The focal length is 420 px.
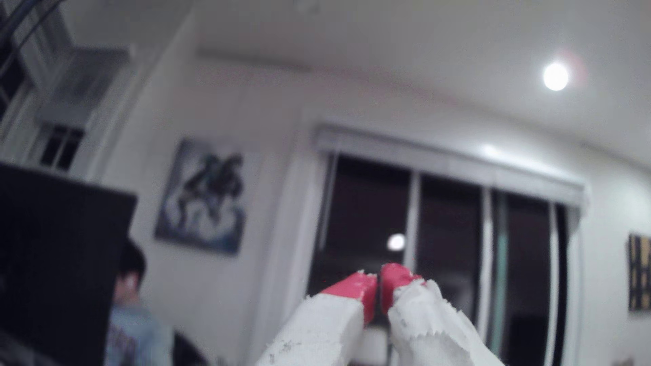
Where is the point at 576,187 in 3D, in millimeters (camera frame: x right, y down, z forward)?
(827, -15, 1263)

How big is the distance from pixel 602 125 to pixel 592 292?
602mm

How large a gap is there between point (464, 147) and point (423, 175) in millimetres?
156

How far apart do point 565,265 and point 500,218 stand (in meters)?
0.308

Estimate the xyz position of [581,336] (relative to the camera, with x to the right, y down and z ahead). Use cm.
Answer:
(79.8, 48.4, 109.2)

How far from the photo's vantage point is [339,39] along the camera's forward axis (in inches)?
45.92

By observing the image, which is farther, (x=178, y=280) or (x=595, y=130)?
(x=595, y=130)

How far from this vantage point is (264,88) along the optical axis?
1295 millimetres

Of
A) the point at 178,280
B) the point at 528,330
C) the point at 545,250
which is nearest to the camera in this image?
the point at 178,280

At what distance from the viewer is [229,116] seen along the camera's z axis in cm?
123.5

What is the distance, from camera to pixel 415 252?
3.822 ft

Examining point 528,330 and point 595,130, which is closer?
point 528,330

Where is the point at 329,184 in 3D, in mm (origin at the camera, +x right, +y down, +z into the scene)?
(-35, -22, 1208)

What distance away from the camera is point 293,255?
3.608 ft

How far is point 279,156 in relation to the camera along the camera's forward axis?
3.936 ft

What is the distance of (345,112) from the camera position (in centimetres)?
128.9

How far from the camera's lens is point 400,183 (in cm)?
123.9

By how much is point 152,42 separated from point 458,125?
102.6 centimetres

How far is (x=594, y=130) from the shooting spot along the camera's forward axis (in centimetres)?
125.9

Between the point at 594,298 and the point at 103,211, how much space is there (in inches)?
55.95

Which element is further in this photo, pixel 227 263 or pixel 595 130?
pixel 595 130

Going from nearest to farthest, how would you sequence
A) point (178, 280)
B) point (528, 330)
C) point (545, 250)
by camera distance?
point (178, 280), point (528, 330), point (545, 250)

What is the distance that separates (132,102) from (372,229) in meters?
0.772
